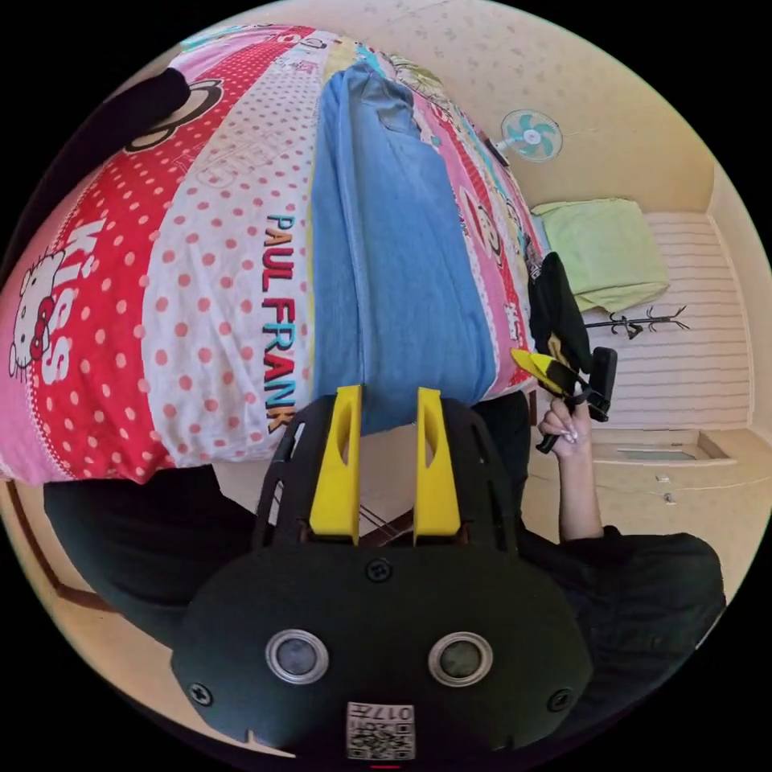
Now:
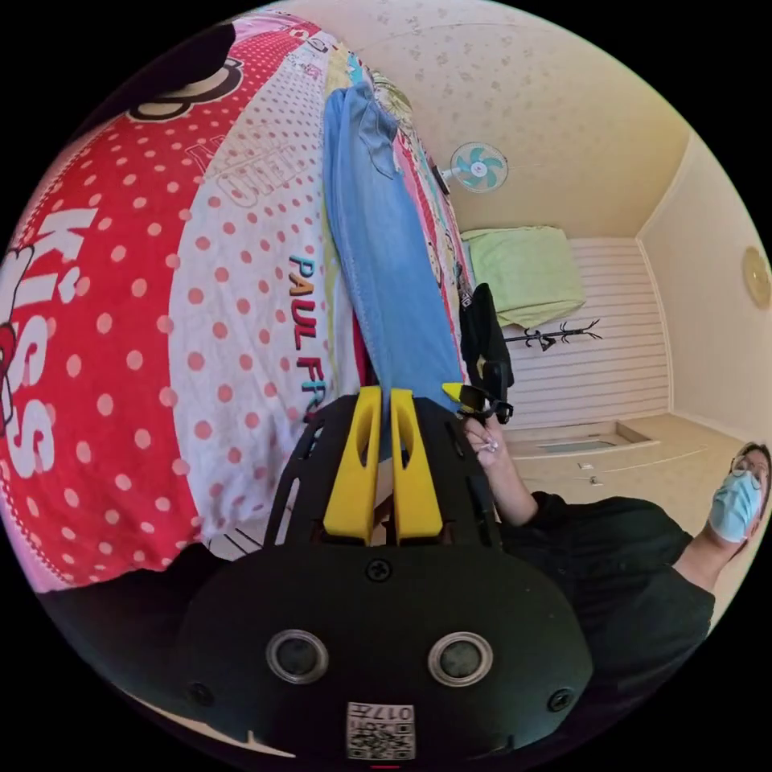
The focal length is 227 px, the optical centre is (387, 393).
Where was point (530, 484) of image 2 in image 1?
[603, 493]
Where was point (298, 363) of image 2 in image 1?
[264, 304]
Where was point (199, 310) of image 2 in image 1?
[169, 267]
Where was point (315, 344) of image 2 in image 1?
[289, 286]
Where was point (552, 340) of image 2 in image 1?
[638, 328]
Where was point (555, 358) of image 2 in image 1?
[642, 349]
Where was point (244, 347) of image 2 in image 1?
[204, 292]
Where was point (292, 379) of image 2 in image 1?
[253, 320]
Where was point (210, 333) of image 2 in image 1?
[175, 282]
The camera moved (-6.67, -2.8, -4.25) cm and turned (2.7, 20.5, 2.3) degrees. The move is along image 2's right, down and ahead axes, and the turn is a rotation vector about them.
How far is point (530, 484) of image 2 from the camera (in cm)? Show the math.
In image 1: (603, 493)
Lens distortion: too large to triangulate
Estimated depth ≈ 116.3 cm
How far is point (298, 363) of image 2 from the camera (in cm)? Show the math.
In image 1: (264, 304)
Lens distortion: too large to triangulate
Estimated depth ≈ 13.4 cm
